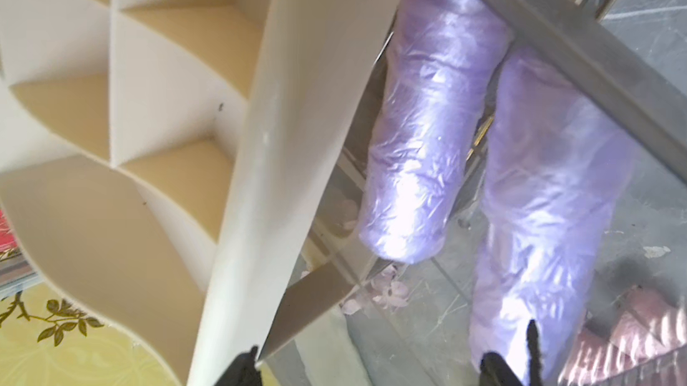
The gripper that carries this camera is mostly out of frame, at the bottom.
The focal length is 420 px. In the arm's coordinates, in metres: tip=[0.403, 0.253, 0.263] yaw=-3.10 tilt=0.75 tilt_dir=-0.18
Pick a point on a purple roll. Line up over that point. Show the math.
Purple roll: pixel (448, 47)
Going straight down, the gripper lands at: (484, 261)
Error right in the picture: about -0.016 m
Error up in the picture: about 0.063 m
Picture right, in the arm's axes = (cos(yaw), sin(yaw)) = (cos(-3.10), sin(-3.10)) = (-0.999, -0.042)
Picture up, in the arm's axes = (-sin(yaw), cos(yaw)) = (0.042, -0.999)
Move = error right * picture right + error up * picture up = -0.016 * (-0.999, -0.042) + 0.063 * (0.042, -0.999) = (0.019, -0.062) m
Target = tip + move = (0.403, 0.253) + (0.019, -0.062) = (0.422, 0.191) m
Length of the move = sqrt(0.019^2 + (-0.062)^2) = 0.065 m
Already lined up (within 0.02 m)? 0.065 >= 0.02, so no
